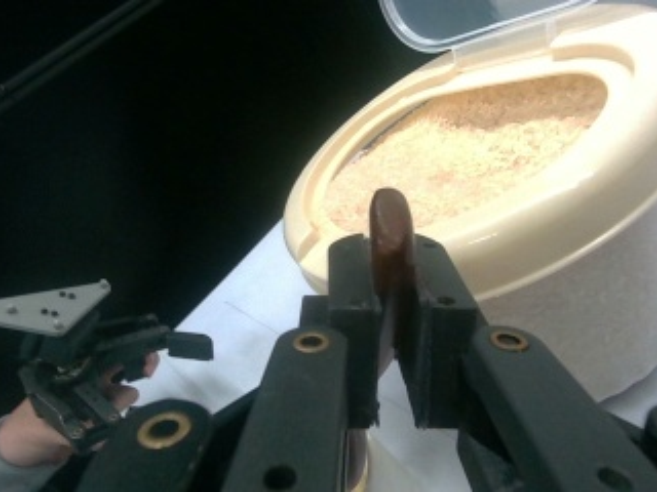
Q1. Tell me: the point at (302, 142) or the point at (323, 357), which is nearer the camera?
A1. The point at (323, 357)

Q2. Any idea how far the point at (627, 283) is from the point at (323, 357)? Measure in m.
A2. ~0.157 meters

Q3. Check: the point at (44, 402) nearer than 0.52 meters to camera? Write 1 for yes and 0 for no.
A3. 1

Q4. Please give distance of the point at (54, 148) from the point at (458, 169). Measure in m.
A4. ~1.042 meters

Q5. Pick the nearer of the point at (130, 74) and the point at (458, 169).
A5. The point at (458, 169)

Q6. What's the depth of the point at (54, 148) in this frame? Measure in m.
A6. ~1.002 meters

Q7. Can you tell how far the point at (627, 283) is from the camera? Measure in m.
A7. ~0.171 meters

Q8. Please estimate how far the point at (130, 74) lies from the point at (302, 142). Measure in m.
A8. ~0.499 meters

